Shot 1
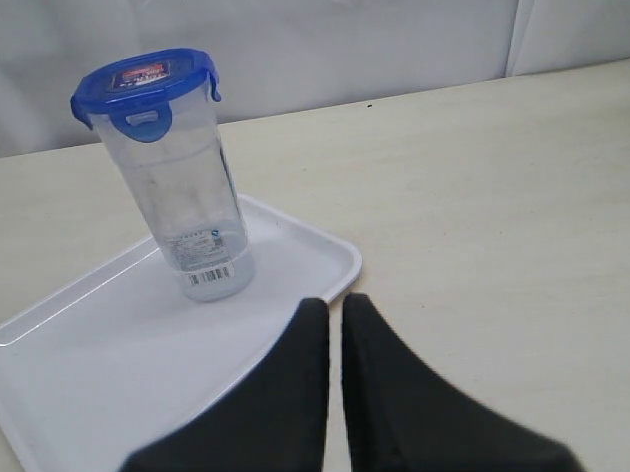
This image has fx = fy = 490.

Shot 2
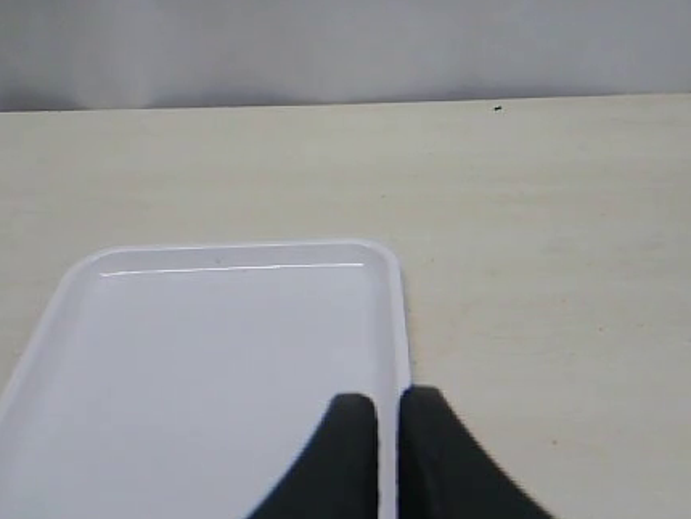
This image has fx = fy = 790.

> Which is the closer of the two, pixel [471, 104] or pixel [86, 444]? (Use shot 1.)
pixel [86, 444]
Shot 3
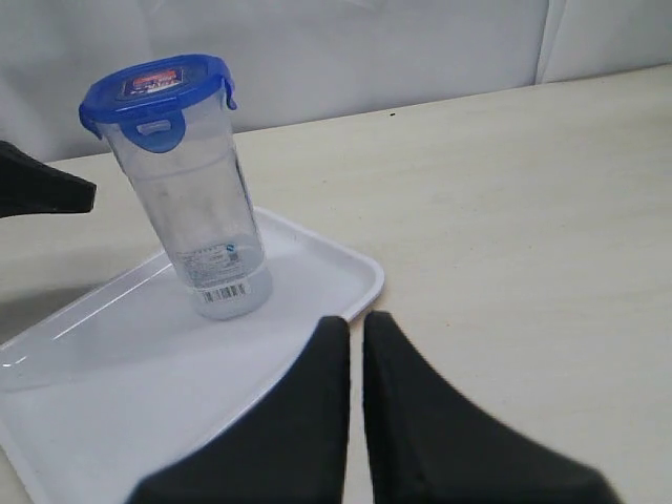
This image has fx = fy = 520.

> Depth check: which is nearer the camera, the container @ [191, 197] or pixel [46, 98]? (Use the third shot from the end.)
the container @ [191, 197]
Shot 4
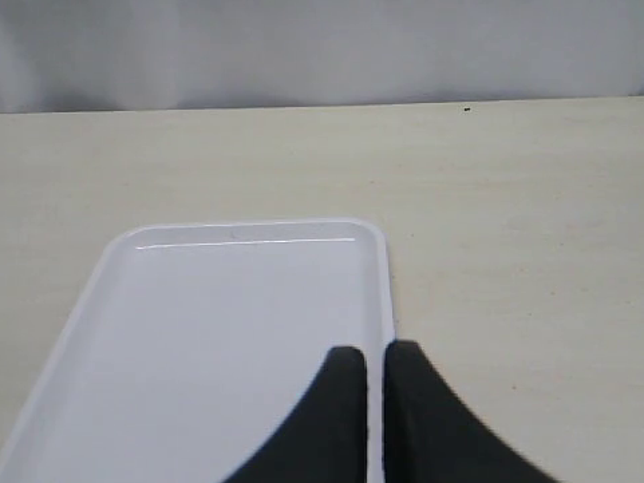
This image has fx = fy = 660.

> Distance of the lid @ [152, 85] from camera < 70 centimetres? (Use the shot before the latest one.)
yes
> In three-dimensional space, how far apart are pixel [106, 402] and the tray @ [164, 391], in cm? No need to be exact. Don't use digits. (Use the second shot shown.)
three centimetres
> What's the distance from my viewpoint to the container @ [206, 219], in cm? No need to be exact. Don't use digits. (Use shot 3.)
thirty-two centimetres
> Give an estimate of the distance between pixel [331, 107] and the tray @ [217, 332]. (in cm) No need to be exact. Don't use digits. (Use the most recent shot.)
thirty-three centimetres
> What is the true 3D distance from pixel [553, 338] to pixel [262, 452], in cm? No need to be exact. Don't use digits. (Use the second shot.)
fifteen centimetres
